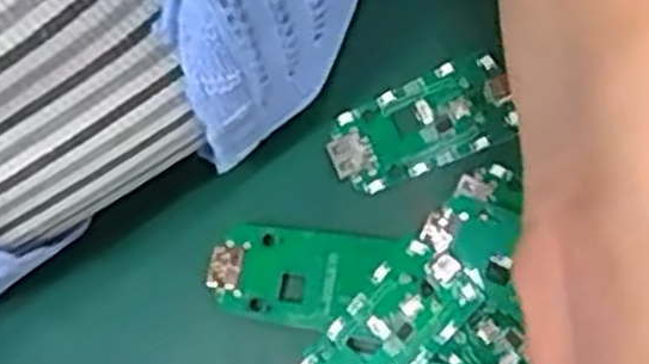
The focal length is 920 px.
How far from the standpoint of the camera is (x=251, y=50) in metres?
0.227

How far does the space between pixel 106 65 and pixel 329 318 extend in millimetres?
111

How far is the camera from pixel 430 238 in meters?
0.291

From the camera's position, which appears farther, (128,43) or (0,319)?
(0,319)

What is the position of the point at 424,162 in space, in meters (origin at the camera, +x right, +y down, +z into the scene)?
(0.033, -0.006, 0.302)

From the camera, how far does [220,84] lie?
0.226 m

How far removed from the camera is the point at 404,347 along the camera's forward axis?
28.6 centimetres

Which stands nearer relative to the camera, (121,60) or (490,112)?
(121,60)

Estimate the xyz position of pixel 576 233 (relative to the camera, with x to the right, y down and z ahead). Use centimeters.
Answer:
(4.2, 0.9, 14.9)

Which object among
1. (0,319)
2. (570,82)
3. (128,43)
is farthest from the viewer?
(0,319)

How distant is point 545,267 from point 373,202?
144 mm

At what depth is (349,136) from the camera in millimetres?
306

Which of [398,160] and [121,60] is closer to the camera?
[121,60]

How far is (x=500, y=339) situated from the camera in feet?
0.944

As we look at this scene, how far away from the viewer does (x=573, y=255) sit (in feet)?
0.491

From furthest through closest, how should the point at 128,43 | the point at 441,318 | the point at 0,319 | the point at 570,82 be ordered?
the point at 0,319 > the point at 441,318 > the point at 128,43 > the point at 570,82

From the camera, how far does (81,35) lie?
21.6 centimetres

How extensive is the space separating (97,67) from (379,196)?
0.358ft

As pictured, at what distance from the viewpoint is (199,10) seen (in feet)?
0.683

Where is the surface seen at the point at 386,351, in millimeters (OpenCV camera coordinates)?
(20, 53, 287)

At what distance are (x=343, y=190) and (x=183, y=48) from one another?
0.098 m
